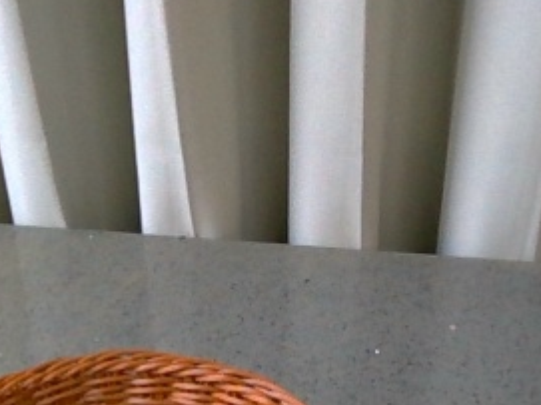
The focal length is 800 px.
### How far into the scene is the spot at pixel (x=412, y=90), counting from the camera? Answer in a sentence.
The distance between the camera and the spot at pixel (x=412, y=90) comes out to 63.2 centimeters.

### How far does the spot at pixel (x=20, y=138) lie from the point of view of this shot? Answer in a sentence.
The spot at pixel (x=20, y=138) lies at roughly 67.8 centimeters from the camera.

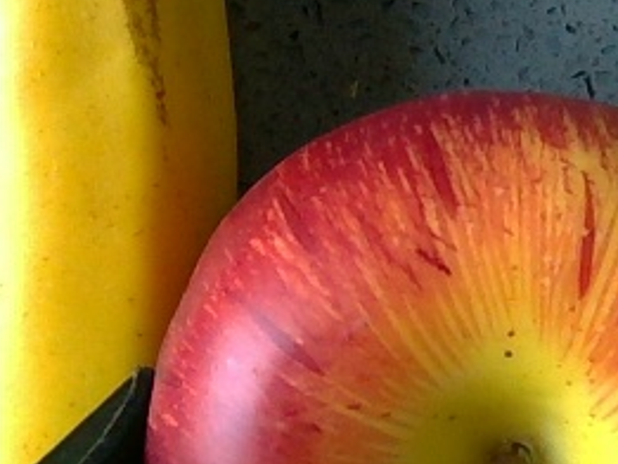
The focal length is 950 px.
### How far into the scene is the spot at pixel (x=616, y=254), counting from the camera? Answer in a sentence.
The distance between the camera and the spot at pixel (x=616, y=254) comes out to 7.4 centimeters.

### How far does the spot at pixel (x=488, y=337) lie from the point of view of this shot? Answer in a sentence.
The spot at pixel (x=488, y=337) lies at roughly 7.5 centimeters from the camera.

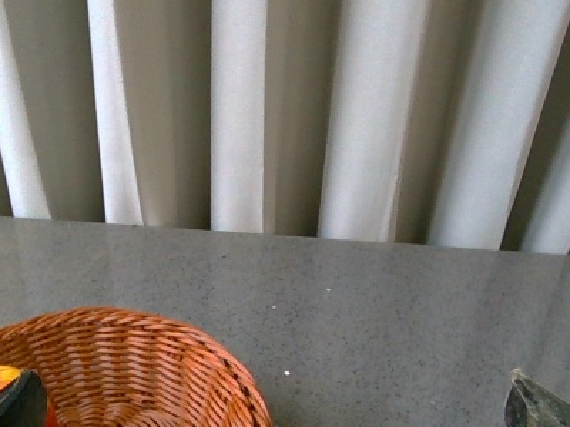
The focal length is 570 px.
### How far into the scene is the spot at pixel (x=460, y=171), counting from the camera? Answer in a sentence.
The distance between the camera and the spot at pixel (x=460, y=171) comes out to 65.7 centimeters.

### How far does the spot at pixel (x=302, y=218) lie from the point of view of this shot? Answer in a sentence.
The spot at pixel (x=302, y=218) lies at roughly 70.6 centimeters from the camera.

